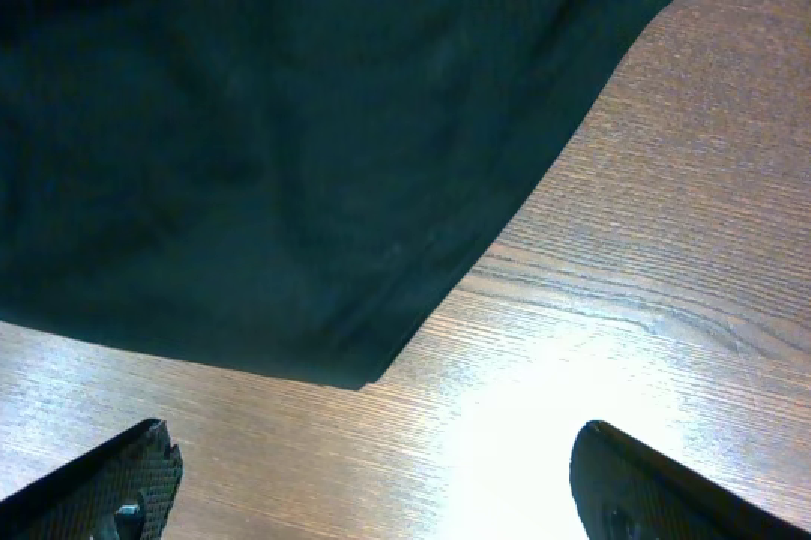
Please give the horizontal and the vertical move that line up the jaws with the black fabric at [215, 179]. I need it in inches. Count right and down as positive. [-3.0, -0.5]
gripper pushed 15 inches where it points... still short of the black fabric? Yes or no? no
